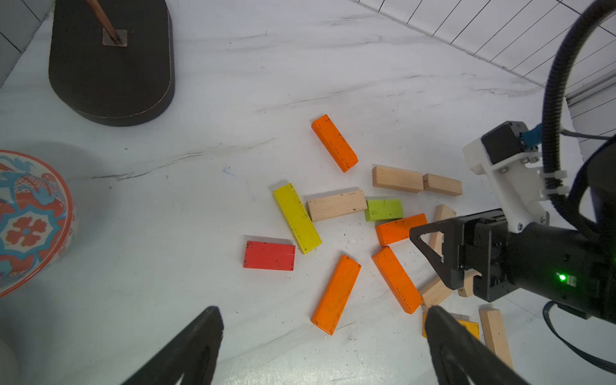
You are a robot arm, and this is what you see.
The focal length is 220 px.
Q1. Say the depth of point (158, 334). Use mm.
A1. 228 mm

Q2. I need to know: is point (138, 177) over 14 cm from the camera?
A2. Yes

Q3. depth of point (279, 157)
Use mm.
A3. 318 mm

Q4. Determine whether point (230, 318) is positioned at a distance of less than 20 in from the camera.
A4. Yes

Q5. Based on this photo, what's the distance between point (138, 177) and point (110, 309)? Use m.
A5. 0.134 m

